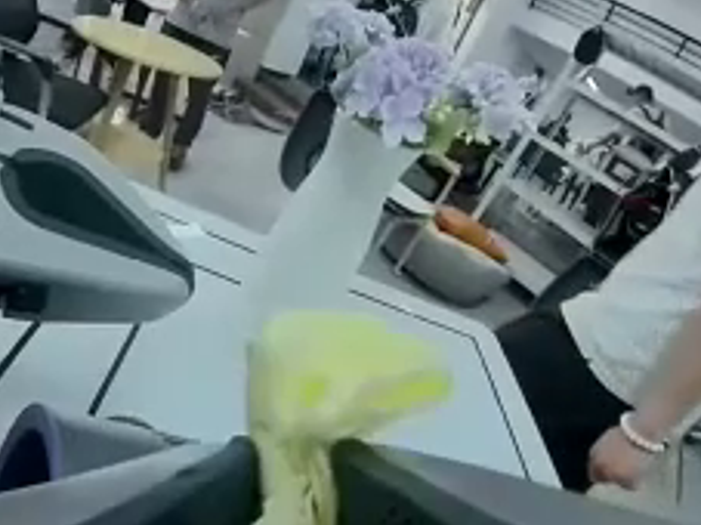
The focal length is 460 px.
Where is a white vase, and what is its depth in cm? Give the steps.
Location: (310, 257)
Edge pixels: (284, 208), (367, 250)
Apparent span = √((367 - 284)² + (250 - 208)²) = 93 px
Actual span ≈ 7.9 cm
Distance = focal length · actual span / apparent span = 460 · 7.9 / 93 = 39.1 cm
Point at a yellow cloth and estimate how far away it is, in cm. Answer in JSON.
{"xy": [325, 378], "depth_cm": 10.0}
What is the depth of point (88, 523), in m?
0.063
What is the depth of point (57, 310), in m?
0.165
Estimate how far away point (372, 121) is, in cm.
33.9
